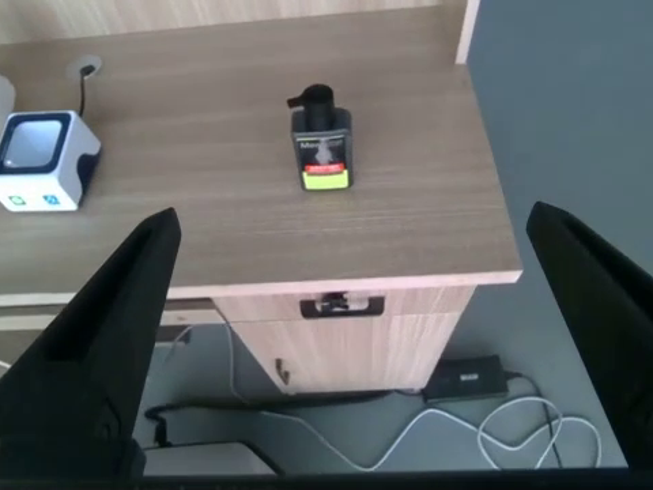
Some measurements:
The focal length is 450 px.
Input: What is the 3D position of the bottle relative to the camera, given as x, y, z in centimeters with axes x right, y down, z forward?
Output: (0.5, -12.0, 43.8)
